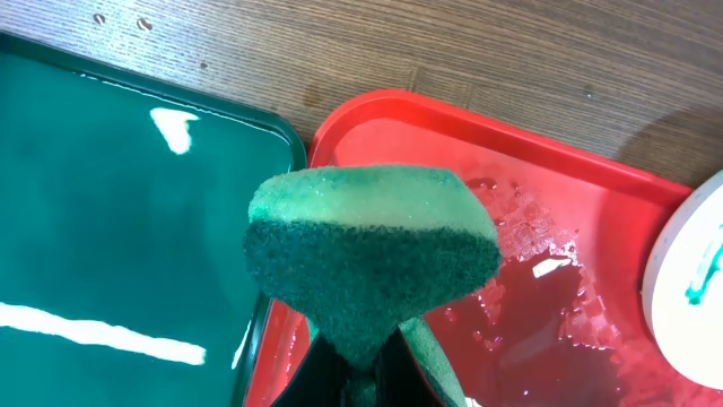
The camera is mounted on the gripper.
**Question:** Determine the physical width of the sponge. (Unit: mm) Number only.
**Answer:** 44

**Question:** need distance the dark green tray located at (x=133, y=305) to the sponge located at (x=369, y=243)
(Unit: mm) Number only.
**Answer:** 205

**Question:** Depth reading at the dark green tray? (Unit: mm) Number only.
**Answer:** 212

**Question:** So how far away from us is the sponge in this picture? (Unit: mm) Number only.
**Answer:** 67

